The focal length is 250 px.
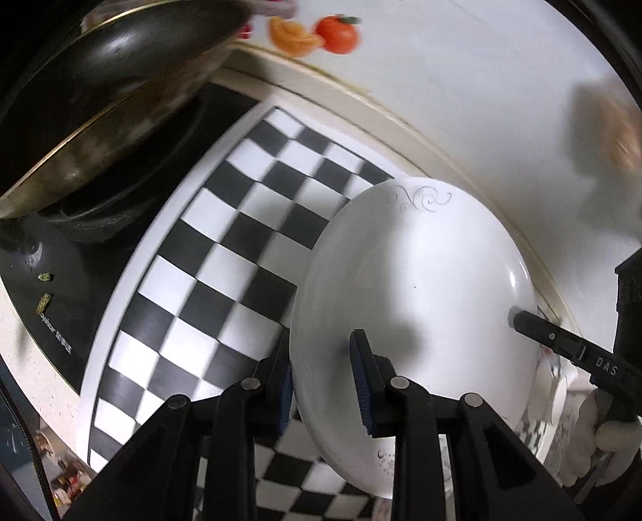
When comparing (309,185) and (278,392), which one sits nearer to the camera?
(278,392)

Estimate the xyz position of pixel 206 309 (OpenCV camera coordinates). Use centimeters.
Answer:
(-10.1, 3.3, 19.5)

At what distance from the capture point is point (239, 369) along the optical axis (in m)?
0.192

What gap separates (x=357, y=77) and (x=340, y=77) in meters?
0.026

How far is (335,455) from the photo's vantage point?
100mm

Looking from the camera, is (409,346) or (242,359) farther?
(242,359)

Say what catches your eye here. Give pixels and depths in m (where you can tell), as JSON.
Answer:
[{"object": "checkered mat", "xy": [225, 256], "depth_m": 0.210}, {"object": "black stove", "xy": [80, 280]}, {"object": "white plate", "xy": [413, 320], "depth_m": 0.160}]

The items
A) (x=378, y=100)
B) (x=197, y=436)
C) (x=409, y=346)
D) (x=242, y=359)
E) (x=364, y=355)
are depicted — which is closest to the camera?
(x=197, y=436)

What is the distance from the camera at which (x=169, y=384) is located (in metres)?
0.166

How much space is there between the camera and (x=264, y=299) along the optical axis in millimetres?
214

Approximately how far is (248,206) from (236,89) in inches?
7.49

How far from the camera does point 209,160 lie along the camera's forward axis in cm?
20.7

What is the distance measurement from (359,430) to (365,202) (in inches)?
5.04

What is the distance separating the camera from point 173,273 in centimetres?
18.7

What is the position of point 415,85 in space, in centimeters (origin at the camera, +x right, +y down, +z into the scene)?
(12.3, -24.6, 23.7)

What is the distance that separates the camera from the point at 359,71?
252mm

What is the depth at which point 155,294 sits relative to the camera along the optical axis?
6.94 inches

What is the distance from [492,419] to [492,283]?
15.0cm
